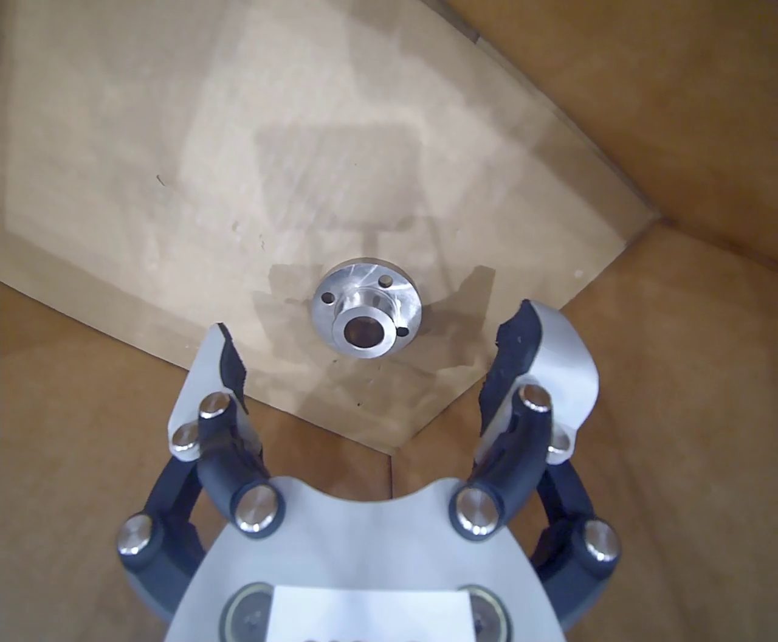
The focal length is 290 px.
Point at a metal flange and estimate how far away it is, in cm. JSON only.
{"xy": [367, 313], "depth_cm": 13.8}
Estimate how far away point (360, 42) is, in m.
0.096
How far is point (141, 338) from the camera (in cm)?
16.9
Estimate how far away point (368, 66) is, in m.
0.100
